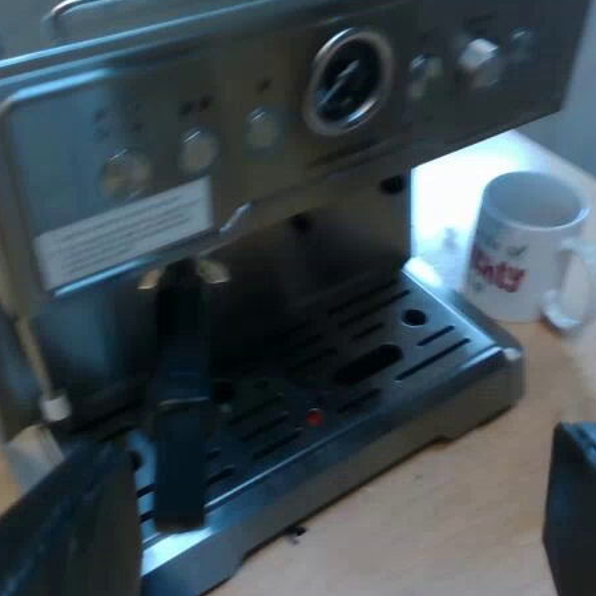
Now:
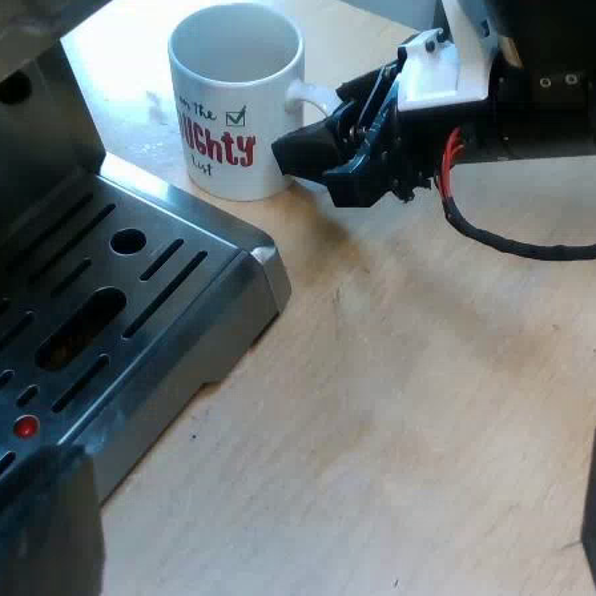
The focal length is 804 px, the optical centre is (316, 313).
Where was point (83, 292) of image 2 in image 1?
[372, 342]
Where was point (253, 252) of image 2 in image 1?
[505, 350]
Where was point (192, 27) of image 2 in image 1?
[504, 182]
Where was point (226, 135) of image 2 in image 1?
[503, 263]
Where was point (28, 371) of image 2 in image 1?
[325, 382]
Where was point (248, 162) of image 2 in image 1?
[512, 289]
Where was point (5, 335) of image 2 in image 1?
[314, 355]
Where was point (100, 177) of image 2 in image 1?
[403, 271]
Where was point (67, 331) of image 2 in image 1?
[355, 365]
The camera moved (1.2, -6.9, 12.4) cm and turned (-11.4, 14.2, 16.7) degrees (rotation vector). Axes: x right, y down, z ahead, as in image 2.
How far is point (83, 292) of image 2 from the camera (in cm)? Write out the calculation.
In image 1: (372, 342)
Lens distortion: small
With the camera's turn undone = (372, 342) rotated by (11.4, -14.2, -16.7) degrees = (155, 193)
Parallax in y = 193 - 292 = -99 px
Pixels from centre = 193 - 313 = -120 px
Depth = (focal length · move down - pixels from centre · move ahead) / parallax = (804 · (-6.9) - (-120) · 12.4) / (-99) = (-5547.6 - (-1488)) / (-99) = -4059.6 / (-99) = 41.0 cm
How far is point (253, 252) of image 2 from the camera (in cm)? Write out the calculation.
In image 1: (505, 350)
Lens distortion: small
With the camera's turn undone = (505, 350) rotated by (11.4, -14.2, -16.7) degrees = (285, 165)
Parallax in y = 165 - 252 = -87 px
Pixels from centre = 165 - 313 = -148 px
Depth = (focal length · move down - pixels from centre · move ahead) / parallax = (804 · (-6.9) - (-148) · 12.4) / (-87) = (-5547.6 - (-1835.2)) / (-87) = -3712.4 / (-87) = 42.7 cm
